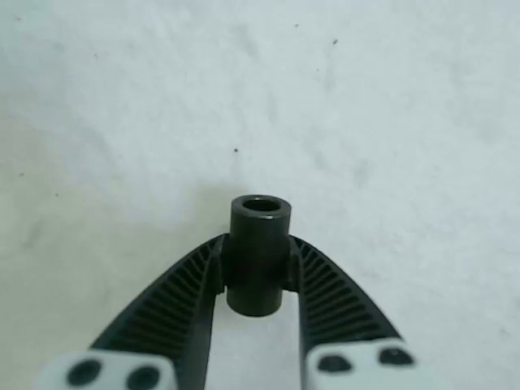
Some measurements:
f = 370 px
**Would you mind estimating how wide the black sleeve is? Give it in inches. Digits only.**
0.8

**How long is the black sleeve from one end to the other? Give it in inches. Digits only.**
1.6

